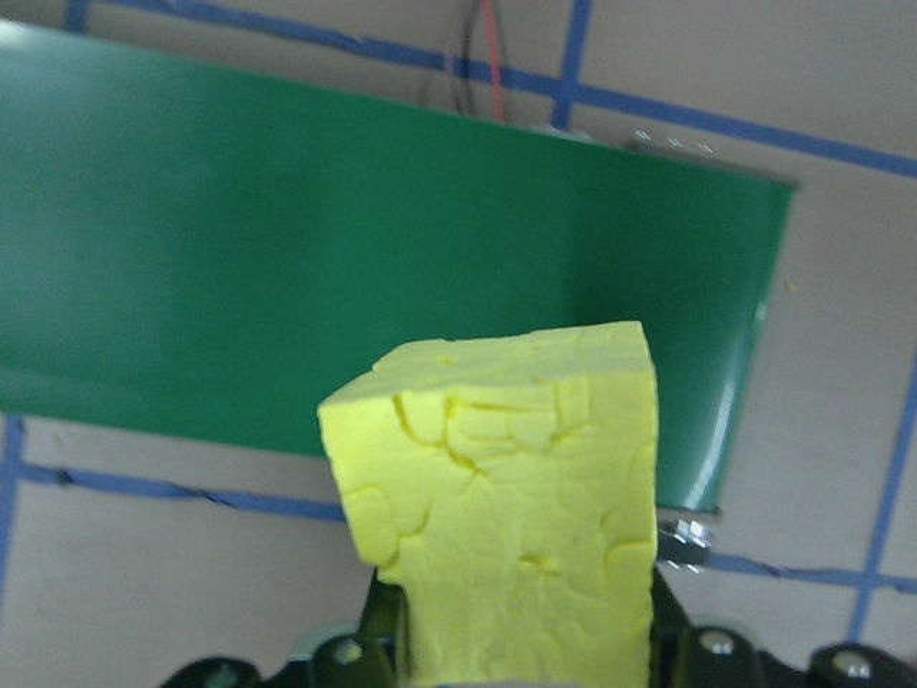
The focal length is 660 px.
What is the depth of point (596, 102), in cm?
33.2
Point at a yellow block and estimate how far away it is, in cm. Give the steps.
Location: (500, 488)
Edge pixels: (351, 532), (655, 502)
Size in pixels = sqrt((655 - 351)^2 + (532 - 502)^2) = 305 px
Actual size: about 5.6 cm
Depth = focal length * actual size / size in pixels = 660 * 5.6 / 305 = 12.1 cm
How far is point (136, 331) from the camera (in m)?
0.257
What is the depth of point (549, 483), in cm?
11.7
